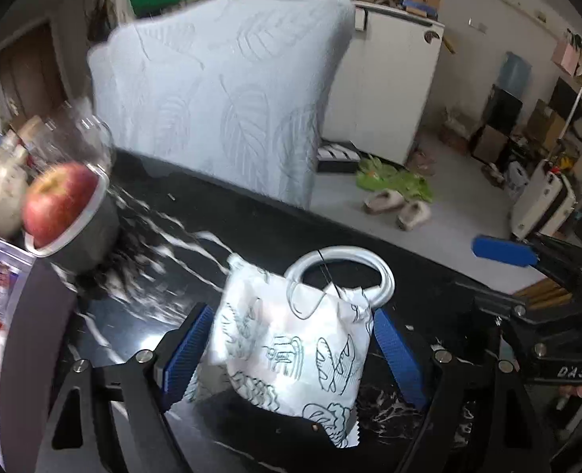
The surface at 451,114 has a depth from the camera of 171.9 cm.
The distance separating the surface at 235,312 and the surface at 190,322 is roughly 2.4 cm.
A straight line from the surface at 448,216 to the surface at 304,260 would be 141.7 cm long.
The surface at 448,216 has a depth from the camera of 123.1 cm.
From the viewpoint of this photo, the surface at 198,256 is 17.8 cm away.
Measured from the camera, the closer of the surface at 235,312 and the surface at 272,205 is the surface at 235,312.
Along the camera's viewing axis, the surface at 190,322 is 9.3 cm out.
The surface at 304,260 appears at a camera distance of 17.1 cm.
